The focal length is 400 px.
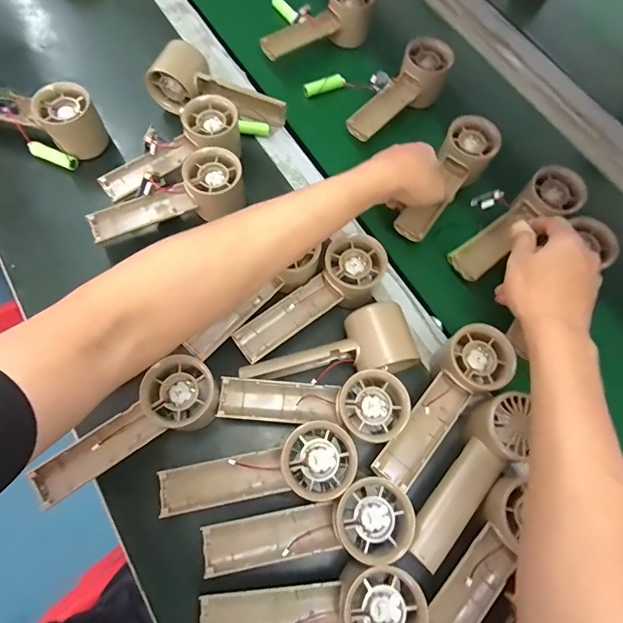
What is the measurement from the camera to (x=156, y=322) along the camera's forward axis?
0.834 ft

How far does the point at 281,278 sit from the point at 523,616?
0.292m

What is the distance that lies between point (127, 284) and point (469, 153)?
380 mm

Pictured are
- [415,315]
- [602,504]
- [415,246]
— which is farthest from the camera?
[415,246]

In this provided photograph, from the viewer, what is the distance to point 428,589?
302 mm

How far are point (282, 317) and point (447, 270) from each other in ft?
0.664

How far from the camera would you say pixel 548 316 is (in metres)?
0.291

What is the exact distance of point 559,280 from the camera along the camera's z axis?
0.309 metres

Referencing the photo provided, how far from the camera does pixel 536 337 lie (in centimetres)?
29.2

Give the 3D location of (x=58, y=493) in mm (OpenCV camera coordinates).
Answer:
(-197, 142, 315)

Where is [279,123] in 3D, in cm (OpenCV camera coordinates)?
(-3.9, -22.5, 48.3)

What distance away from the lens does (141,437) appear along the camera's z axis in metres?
0.332

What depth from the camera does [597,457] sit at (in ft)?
0.783

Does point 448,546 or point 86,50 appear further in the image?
point 86,50

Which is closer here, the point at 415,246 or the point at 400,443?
the point at 400,443

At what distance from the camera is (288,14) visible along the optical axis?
1.890ft

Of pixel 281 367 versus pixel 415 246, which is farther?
pixel 415 246

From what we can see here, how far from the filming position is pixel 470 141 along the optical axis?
0.448m

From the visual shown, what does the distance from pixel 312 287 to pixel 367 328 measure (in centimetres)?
6.9

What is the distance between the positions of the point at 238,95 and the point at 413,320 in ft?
1.066

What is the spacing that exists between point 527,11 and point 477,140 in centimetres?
43.2

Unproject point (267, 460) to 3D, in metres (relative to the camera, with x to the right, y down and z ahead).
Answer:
(-0.036, 0.121, 0.328)

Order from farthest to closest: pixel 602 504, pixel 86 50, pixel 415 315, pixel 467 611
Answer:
pixel 86 50 → pixel 415 315 → pixel 467 611 → pixel 602 504
